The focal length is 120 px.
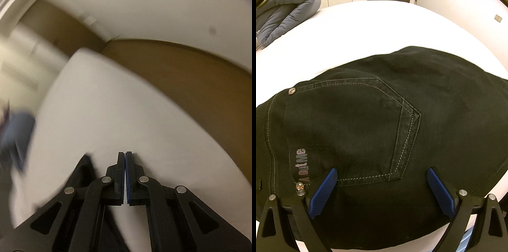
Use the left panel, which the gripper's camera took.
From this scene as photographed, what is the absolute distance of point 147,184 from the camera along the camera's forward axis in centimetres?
7.1

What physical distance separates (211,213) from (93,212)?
0.217 feet

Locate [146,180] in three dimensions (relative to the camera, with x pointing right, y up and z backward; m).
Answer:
(0.014, -0.037, -0.076)

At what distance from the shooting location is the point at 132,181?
7.8cm

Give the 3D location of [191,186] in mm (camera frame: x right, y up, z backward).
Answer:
(72, -67, -105)

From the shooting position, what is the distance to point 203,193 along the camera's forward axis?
9.3cm

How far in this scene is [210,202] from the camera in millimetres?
83

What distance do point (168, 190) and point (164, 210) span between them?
2.2 centimetres

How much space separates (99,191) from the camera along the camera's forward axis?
0.064m

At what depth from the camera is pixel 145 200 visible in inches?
2.45

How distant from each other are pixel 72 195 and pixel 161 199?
0.172 feet

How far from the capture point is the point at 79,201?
58 mm

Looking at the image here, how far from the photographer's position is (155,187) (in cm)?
6.7

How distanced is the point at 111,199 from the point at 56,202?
3.4 centimetres

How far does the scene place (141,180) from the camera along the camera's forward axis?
0.076 meters

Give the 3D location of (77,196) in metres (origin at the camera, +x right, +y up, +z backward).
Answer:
(-0.030, -0.044, -0.061)
